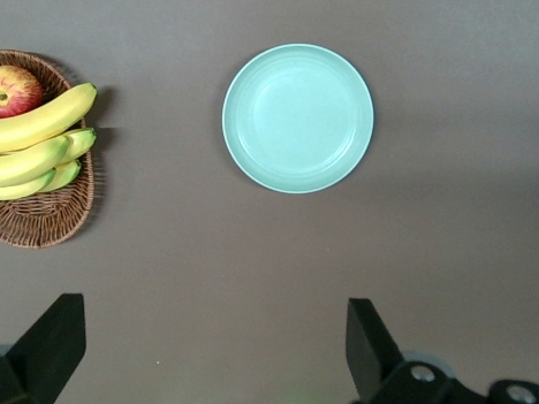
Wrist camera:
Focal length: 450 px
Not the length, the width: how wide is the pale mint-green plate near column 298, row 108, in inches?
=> 7.8
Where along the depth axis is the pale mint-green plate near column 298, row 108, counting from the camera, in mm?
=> 607
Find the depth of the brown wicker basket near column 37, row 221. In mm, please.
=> 656
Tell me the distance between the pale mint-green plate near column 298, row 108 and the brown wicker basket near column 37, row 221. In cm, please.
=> 41.5
